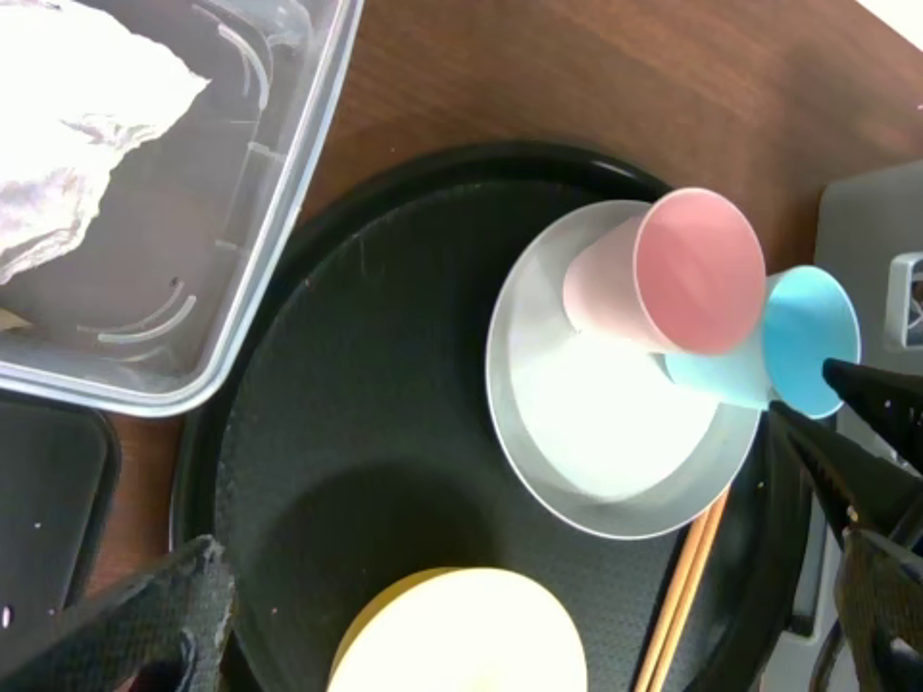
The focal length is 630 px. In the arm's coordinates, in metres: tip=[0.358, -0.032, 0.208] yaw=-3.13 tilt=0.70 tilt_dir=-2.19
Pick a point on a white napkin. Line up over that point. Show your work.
White napkin: at (58, 89)
Going straight down, the gripper lands at: (329, 456)
Gap right in the image ≈ -0.104 m
Gap up in the image ≈ 0.136 m
Image right, in the arm's axes = (cos(yaw), sin(yaw)) = (cos(-3.13), sin(-3.13)) = (-1.000, -0.012)
Image up, in the arm's axes = (-sin(yaw), cos(yaw)) = (0.012, -1.000)
Move = gap right × image right + gap up × image up = -0.104 × (-1.000, -0.012) + 0.136 × (0.012, -1.000) = (0.106, -0.135) m
New position = tip + move = (0.358, -0.032) + (0.106, -0.135) = (0.464, -0.167) m
Distance to move = √(0.106² + (-0.135)²) = 0.172 m
Lined up before moving (within 0.02 m)? 0.172 ≥ 0.02, so no
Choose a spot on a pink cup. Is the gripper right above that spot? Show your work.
Pink cup: at (664, 285)
Going straight down, the gripper lands at: (329, 456)
Gap right in the image ≈ 0.132 m
Gap up in the image ≈ 0.079 m
Image right, in the arm's axes = (cos(yaw), sin(yaw)) = (cos(-3.13), sin(-3.13)) = (-1.000, -0.012)
Image up, in the arm's axes = (-sin(yaw), cos(yaw)) = (0.012, -1.000)
Move = gap right × image right + gap up × image up = 0.132 × (-1.000, -0.012) + 0.079 × (0.012, -1.000) = (-0.131, -0.081) m
New position = tip + move = (0.358, -0.032) + (-0.131, -0.081) = (0.227, -0.113) m
Distance to move = √((-0.131)² + (-0.081)²) = 0.154 m
Lined up (within 0.02 m)? 0.154 ≥ 0.02, so no
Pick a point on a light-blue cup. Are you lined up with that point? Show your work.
Light-blue cup: at (804, 333)
Going straight down, the gripper lands at: (329, 456)
Gap right in the image ≈ 0.229 m
Gap up in the image ≈ 0.063 m
Image right, in the arm's axes = (cos(yaw), sin(yaw)) = (cos(-3.13), sin(-3.13)) = (-1.000, -0.012)
Image up, in the arm's axes = (-sin(yaw), cos(yaw)) = (0.012, -1.000)
Move = gap right × image right + gap up × image up = 0.229 × (-1.000, -0.012) + 0.063 × (0.012, -1.000) = (-0.228, -0.066) m
New position = tip + move = (0.358, -0.032) + (-0.228, -0.066) = (0.130, -0.098) m
Distance to move = √((-0.228)² + (-0.066)²) = 0.237 m
Lined up (within 0.02 m)? 0.237 ≥ 0.02, so no
